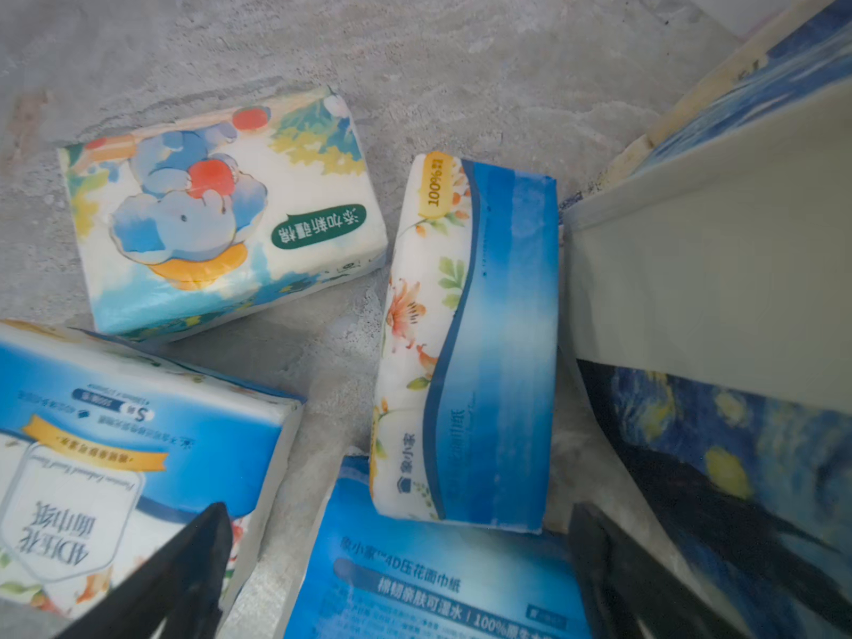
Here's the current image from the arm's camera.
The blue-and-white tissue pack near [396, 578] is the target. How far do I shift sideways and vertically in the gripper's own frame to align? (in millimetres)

It's 5 millimetres left and 68 millimetres down in the gripper's frame.

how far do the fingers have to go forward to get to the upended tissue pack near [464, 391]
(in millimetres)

51 millimetres or so.

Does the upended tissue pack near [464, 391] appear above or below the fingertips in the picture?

The upended tissue pack near [464, 391] appears above the fingertips in the picture.

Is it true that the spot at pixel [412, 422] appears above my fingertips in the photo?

Yes.

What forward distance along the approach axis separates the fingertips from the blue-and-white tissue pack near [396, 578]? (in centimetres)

Still 2.5 centimetres.

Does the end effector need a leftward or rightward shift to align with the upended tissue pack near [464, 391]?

I'd say right.

